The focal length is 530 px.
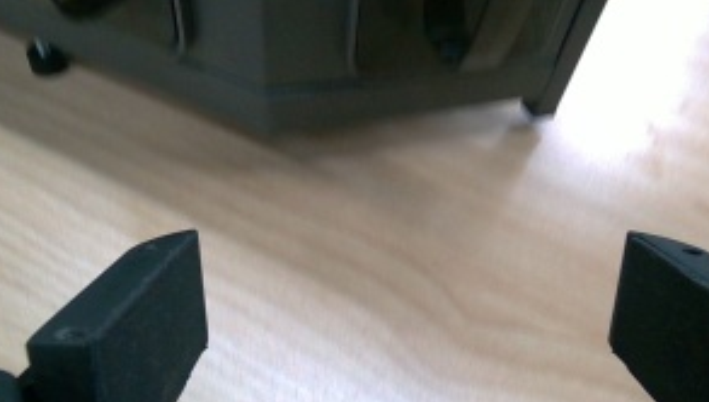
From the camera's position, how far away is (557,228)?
0.589 ft

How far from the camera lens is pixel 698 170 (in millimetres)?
205

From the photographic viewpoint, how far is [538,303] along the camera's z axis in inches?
6.22

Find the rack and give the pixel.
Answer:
(310, 49)

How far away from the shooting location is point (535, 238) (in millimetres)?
176

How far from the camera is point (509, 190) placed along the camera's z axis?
19.1 centimetres
